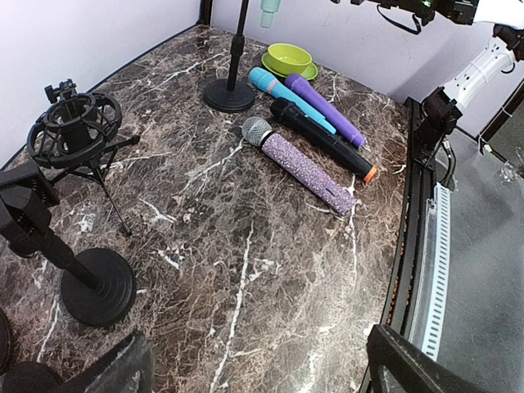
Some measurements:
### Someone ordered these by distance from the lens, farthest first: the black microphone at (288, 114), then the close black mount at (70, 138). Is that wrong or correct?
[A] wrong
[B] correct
[B] correct

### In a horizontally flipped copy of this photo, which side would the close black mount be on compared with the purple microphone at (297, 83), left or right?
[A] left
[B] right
[B] right

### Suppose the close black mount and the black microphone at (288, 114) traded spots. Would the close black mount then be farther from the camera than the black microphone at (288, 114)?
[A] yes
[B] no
[A] yes

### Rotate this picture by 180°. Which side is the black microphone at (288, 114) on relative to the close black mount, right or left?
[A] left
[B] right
[A] left

